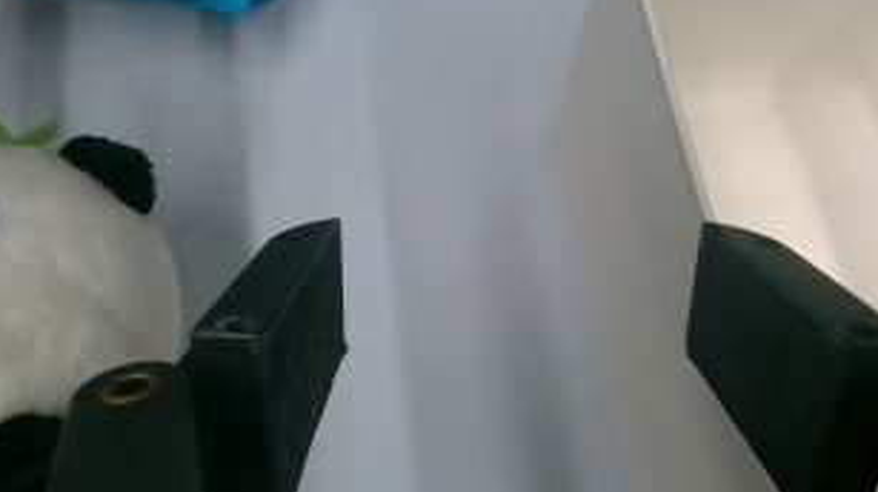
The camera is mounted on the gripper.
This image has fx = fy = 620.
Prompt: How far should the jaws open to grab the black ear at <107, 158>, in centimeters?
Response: Approximately 1.6 centimeters.

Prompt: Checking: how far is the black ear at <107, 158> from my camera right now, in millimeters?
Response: 216 millimeters.

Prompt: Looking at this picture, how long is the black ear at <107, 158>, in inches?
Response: That's around 1.2 inches.

